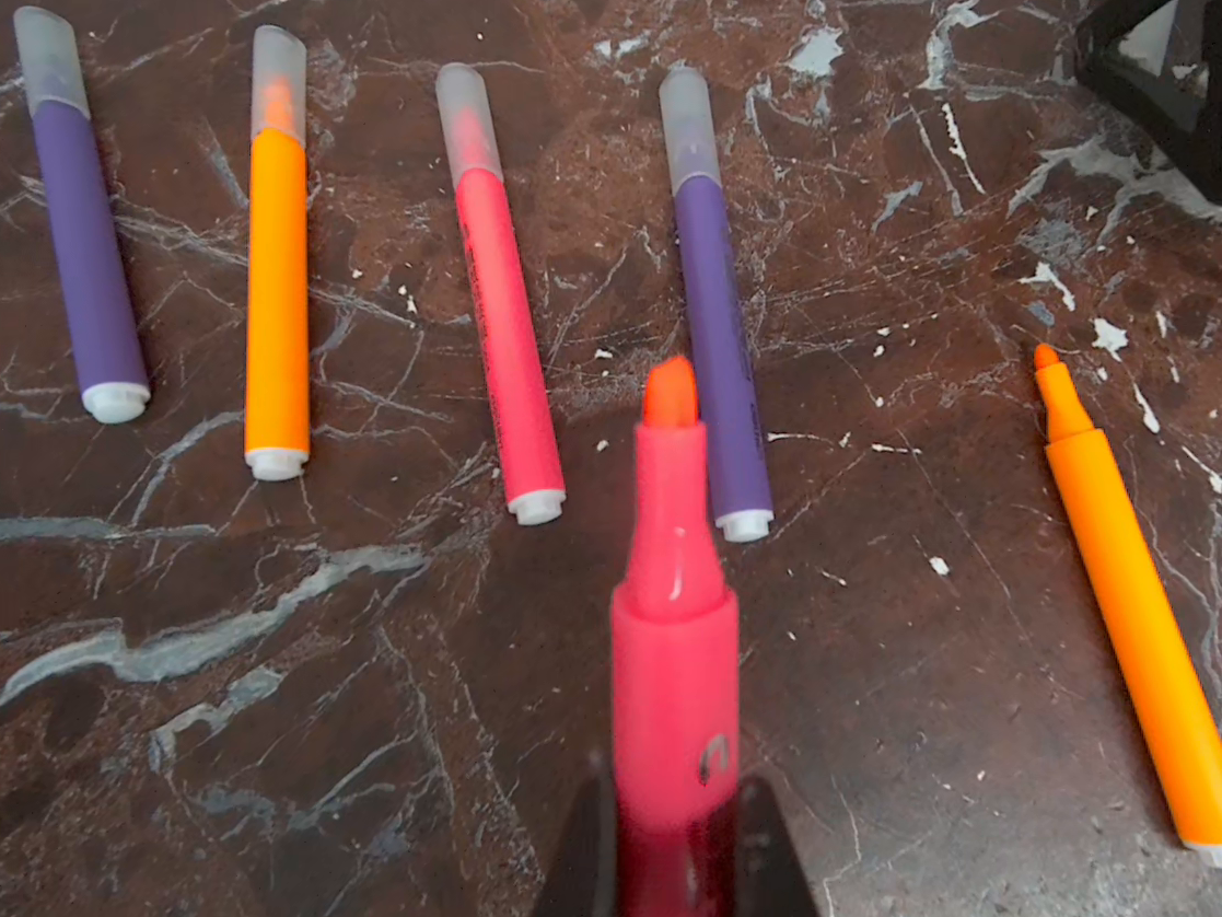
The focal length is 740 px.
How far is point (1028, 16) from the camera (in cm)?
24.7
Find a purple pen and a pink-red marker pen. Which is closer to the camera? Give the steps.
Purple pen: at (82, 223), depth ≈ 21.8 cm
Pink-red marker pen: at (673, 602), depth ≈ 7.3 cm
Comparison: 7.3 < 21.8
Answer: pink-red marker pen
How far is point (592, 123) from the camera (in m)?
0.238
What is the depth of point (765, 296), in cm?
22.1
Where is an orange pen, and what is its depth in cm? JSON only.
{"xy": [1198, 779], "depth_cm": 17.1}
